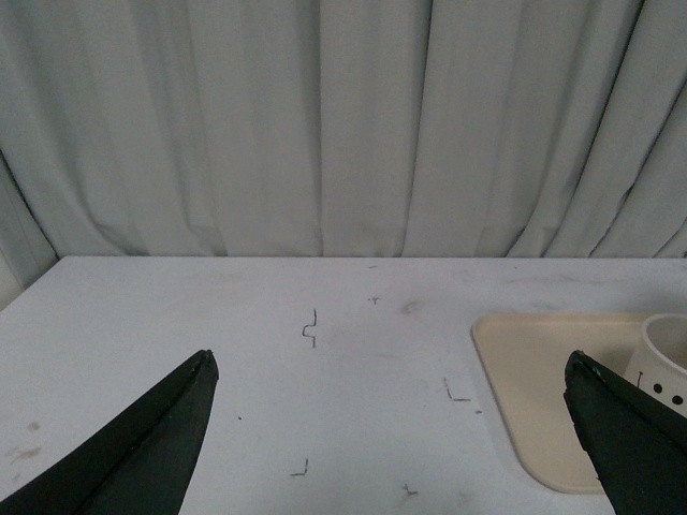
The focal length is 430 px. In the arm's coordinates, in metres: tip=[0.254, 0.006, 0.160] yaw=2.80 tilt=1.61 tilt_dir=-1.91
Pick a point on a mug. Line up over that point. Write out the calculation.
Mug: at (666, 359)
Going straight down, the gripper lands: below the picture
Error right in the picture ≈ 0.260 m
Error up in the picture ≈ 0.189 m
Picture right, in the arm's axes = (cos(yaw), sin(yaw)) = (cos(2.80), sin(2.80)) = (-0.942, 0.335)
Picture up, in the arm's axes = (-sin(yaw), cos(yaw)) = (-0.335, -0.942)
Move = error right * picture right + error up * picture up = 0.260 * (-0.942, 0.335) + 0.189 * (-0.335, -0.942) = (-0.308, -0.091) m
Target = tip + move = (0.254, 0.006) + (-0.308, -0.091) = (-0.054, -0.085) m
Length of the move = sqrt((-0.308)^2 + (-0.091)^2) = 0.321 m
Lined up before the move (within 0.02 m)? 0.321 >= 0.02, so no
